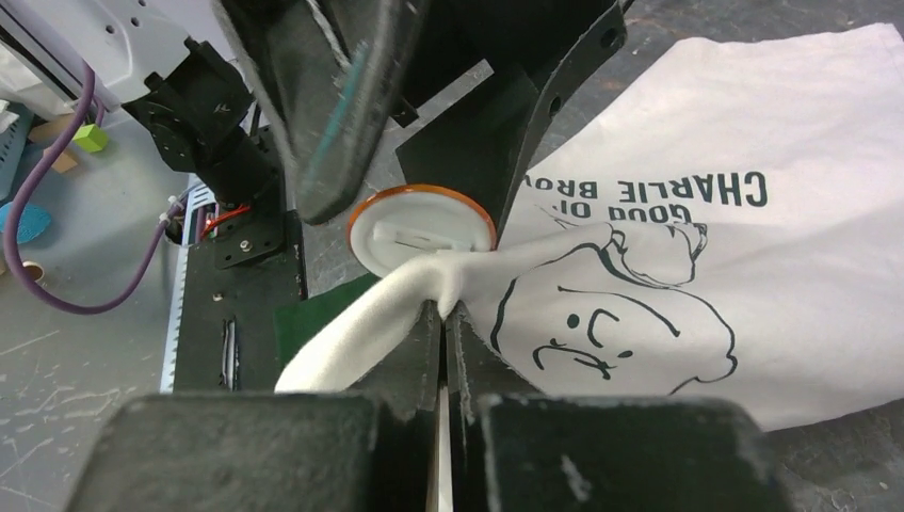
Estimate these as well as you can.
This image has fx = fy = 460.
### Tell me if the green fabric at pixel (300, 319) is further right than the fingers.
No

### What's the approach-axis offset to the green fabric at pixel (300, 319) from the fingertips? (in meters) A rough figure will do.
About 0.12 m

